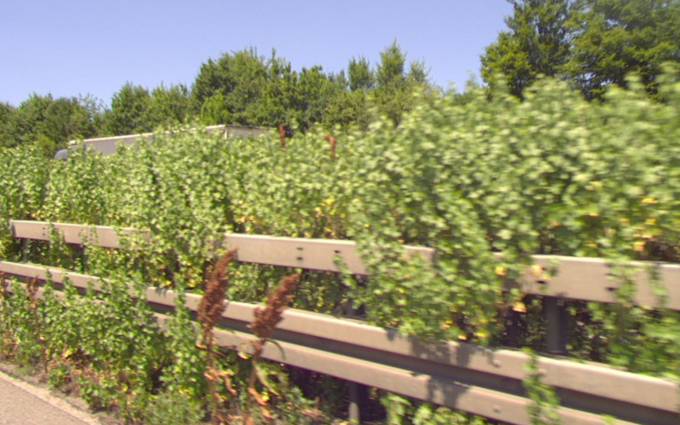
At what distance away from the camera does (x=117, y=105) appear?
2245 inches

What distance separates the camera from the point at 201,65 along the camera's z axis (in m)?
47.5

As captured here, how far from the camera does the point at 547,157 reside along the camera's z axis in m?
2.98

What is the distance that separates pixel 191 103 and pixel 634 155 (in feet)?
165

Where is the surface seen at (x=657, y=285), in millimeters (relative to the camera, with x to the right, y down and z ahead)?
(1207, 269, 2400)

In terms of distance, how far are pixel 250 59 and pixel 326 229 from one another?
4308cm

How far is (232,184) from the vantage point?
4.77m

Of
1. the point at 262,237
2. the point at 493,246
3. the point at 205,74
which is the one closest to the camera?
the point at 493,246

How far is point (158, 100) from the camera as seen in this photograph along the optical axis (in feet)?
181

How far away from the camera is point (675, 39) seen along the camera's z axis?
80.2ft

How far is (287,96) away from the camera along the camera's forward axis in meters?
40.4

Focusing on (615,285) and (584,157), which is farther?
(584,157)

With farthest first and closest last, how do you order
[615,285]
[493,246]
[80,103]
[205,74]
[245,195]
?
[80,103], [205,74], [245,195], [493,246], [615,285]

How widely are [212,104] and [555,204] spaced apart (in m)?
45.8

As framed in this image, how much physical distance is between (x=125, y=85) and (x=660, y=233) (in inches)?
2319

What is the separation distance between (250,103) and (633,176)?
43385 millimetres

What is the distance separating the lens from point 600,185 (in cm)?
284

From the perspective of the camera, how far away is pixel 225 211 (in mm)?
4510

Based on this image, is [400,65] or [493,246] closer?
[493,246]

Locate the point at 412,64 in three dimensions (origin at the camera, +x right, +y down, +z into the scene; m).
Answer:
(4.27, -8.50, 37.60)

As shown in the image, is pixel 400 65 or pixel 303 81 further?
pixel 303 81

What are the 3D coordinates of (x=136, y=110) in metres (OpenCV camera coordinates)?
(-17.05, -8.44, 55.22)

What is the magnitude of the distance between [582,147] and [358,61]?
127ft
